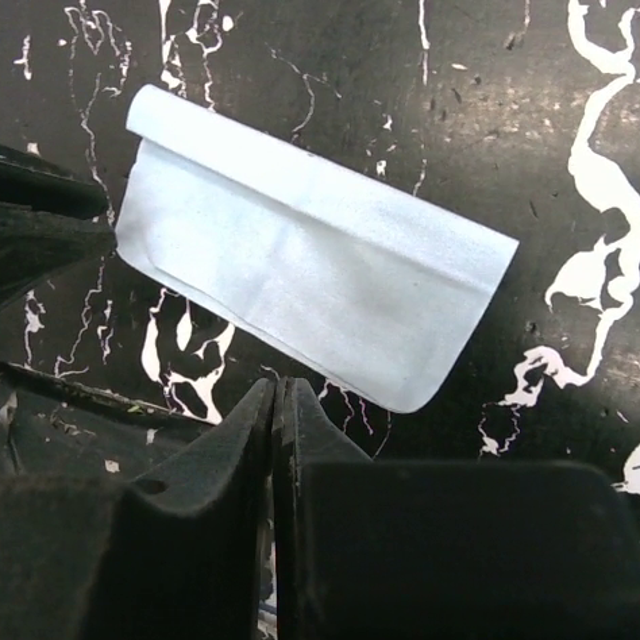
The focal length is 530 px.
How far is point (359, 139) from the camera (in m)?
0.17
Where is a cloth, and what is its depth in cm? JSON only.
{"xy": [367, 282], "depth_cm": 17.6}
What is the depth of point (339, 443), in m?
0.10
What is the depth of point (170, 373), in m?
0.21
